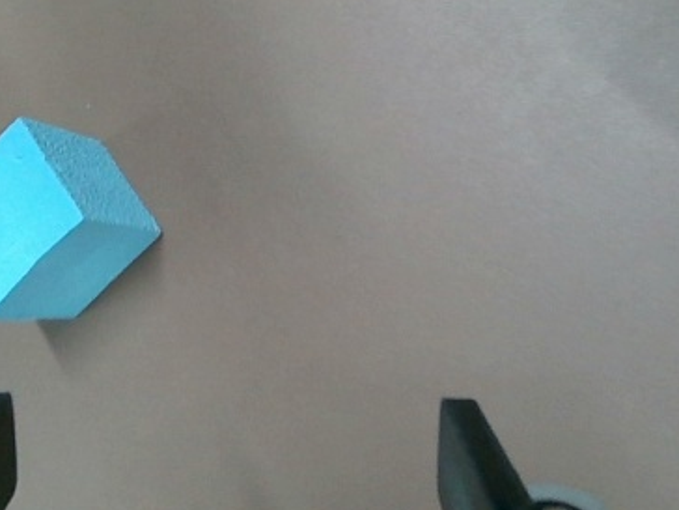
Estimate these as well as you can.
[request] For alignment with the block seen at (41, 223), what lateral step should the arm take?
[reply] 8.3 cm to the left
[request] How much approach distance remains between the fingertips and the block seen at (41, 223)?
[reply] approximately 12.6 cm
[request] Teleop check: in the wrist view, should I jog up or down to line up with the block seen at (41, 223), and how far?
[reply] 1.6 cm up
